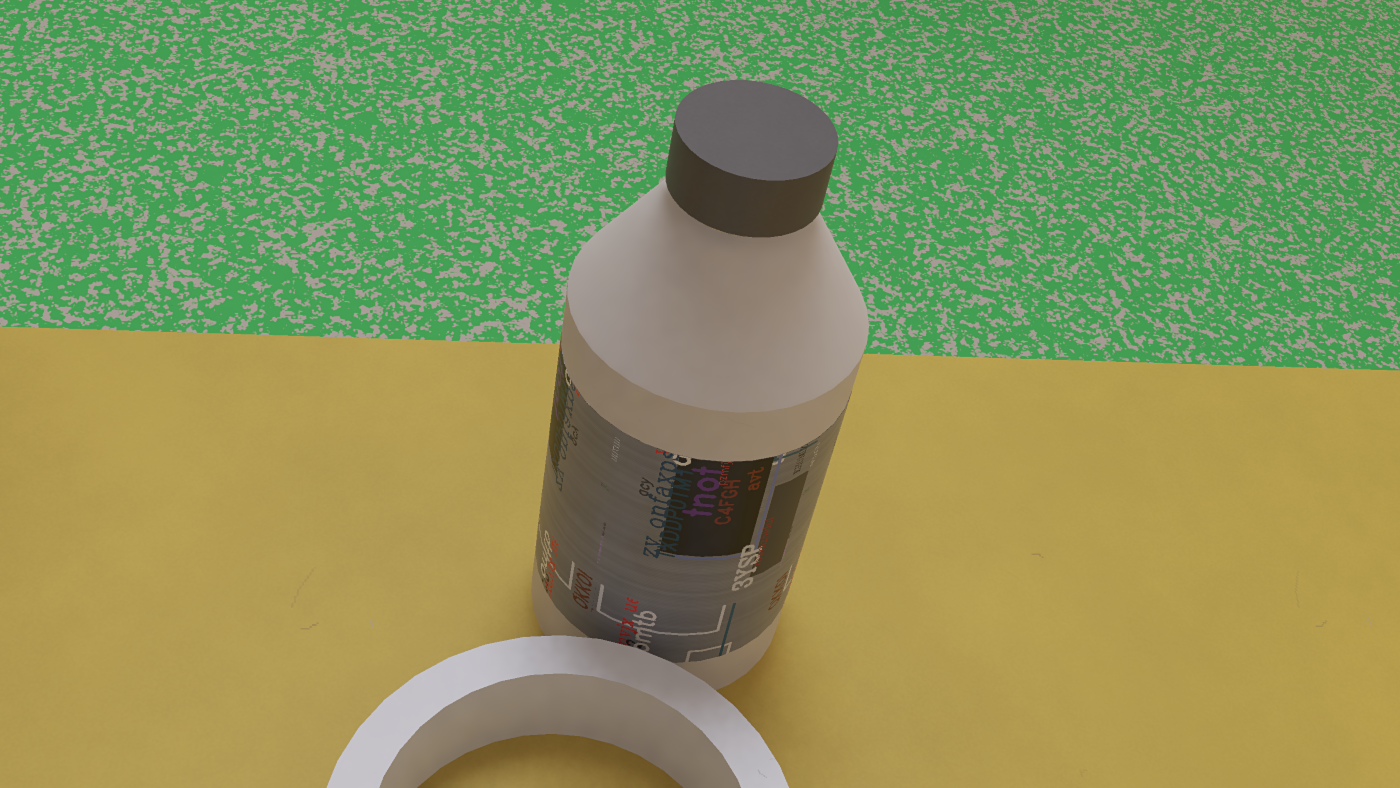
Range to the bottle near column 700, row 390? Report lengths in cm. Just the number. 28.7
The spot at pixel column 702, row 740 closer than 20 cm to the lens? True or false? false
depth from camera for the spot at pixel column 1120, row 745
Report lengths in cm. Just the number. 36.7
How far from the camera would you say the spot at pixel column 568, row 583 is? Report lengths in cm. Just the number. 34.2
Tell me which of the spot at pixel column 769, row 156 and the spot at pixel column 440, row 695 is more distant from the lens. spot at pixel column 440, row 695
